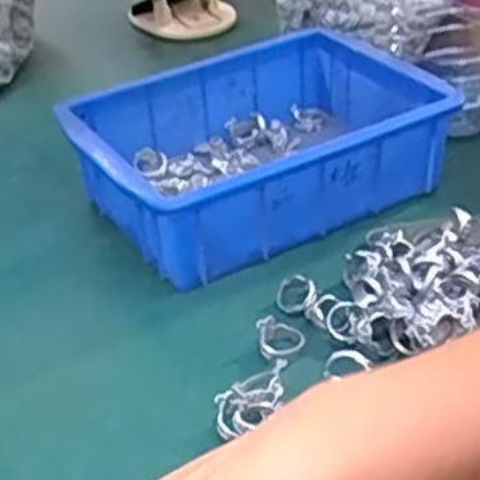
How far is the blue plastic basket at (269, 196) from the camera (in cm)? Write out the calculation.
Edge pixels: (100, 212), (433, 76)
True span ≈ 26.1 cm
Span in pixels = sqrt((433 - 100)^2 + (212 - 76)^2) = 360 px
Focal length ≈ 820 px
Depth = focal length * true span / span in pixels = 820 * 26.1 / 360 = 59.5 cm
